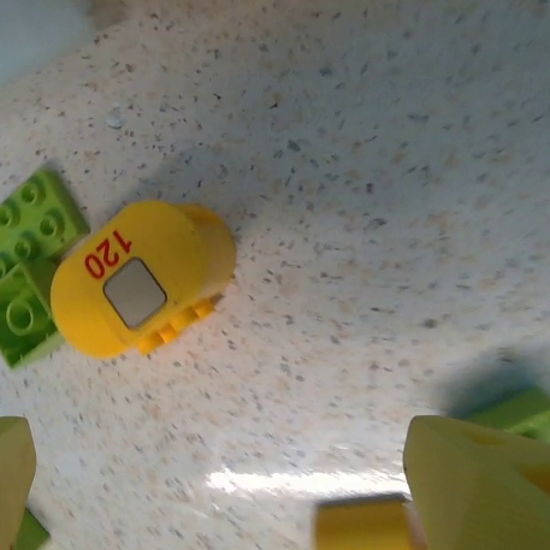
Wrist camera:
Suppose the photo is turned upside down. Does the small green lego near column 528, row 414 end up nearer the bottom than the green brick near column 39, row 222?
No.
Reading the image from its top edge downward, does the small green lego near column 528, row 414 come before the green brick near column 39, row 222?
No.
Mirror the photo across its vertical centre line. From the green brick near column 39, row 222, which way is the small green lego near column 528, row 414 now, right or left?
Left.
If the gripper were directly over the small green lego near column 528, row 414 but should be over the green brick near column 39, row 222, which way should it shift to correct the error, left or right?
Left.
